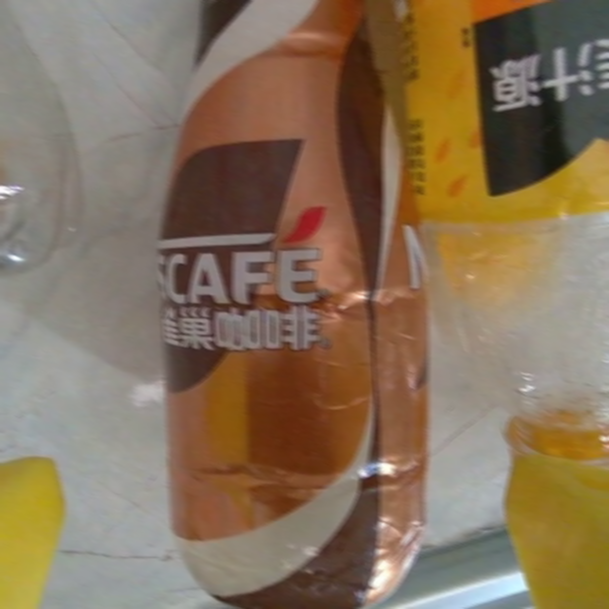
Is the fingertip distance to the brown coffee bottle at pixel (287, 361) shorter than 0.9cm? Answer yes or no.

no

